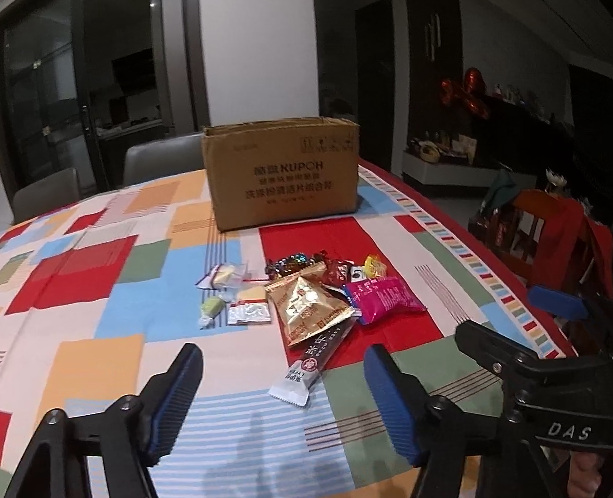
Between the surface at <210, 140> and the surface at <59, 375>, the greater distance from the camera belongs to the surface at <210, 140>.
The surface at <190, 50> is more remote from the camera than the surface at <464, 372> by 87 cm.
In the real scene, the surface at <464, 372> and the surface at <59, 375> are separated by 41 cm, point to point.
The distance from the camera to the surface at <115, 361> is 21 cm.
